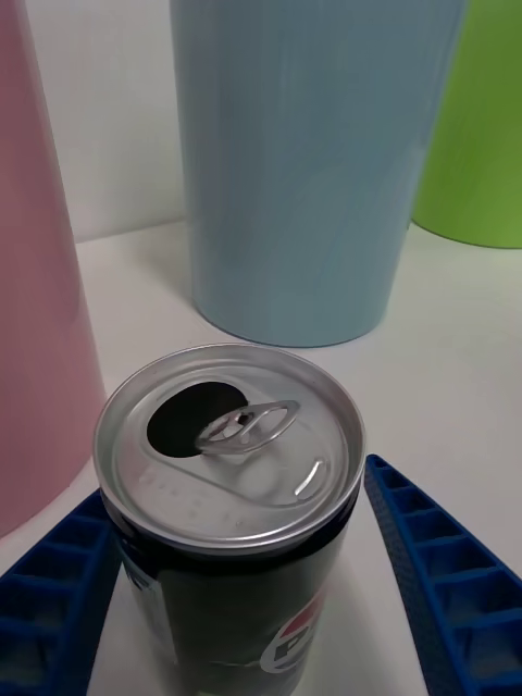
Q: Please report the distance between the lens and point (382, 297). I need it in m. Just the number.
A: 0.290
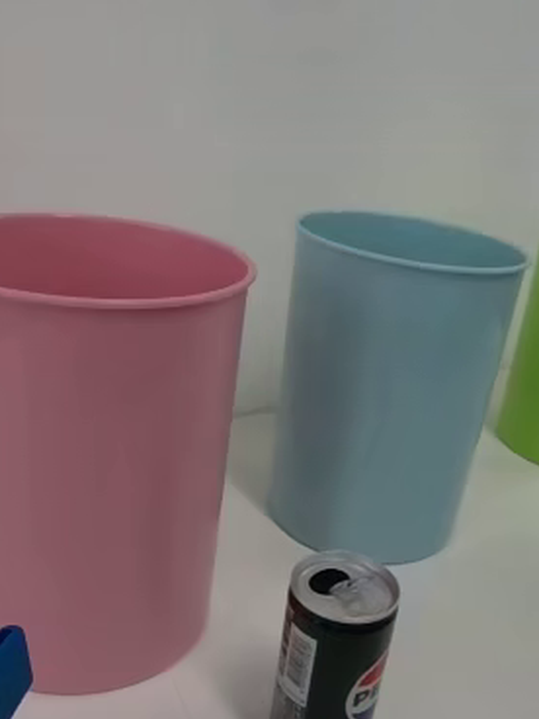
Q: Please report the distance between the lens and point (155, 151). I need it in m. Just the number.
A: 0.615
